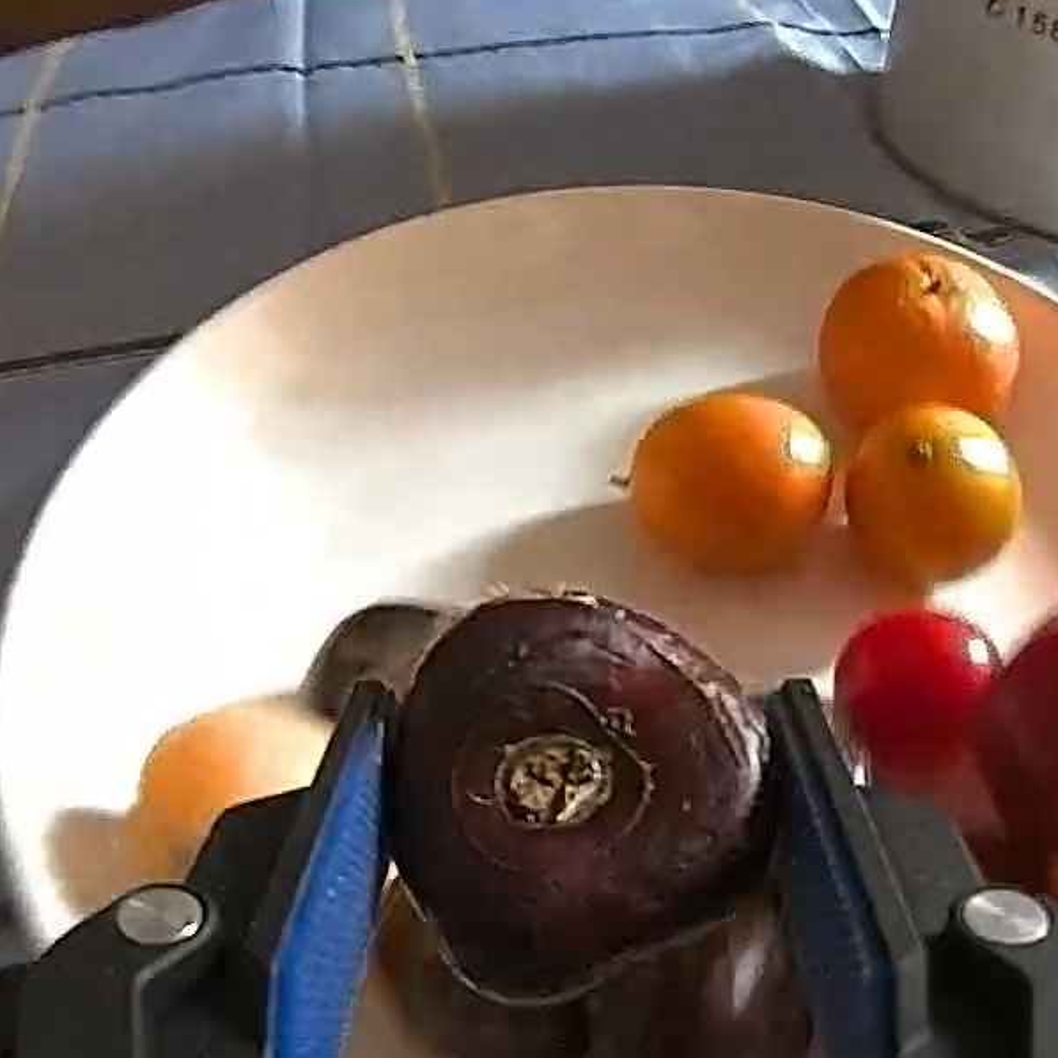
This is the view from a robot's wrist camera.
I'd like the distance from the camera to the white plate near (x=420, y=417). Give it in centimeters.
That's 25.3 cm.
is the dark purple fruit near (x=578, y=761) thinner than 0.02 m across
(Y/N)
N
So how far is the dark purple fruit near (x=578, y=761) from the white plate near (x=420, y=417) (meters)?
Looks like 0.158 m.
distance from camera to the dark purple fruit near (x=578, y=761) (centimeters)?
The depth is 10.5 cm.
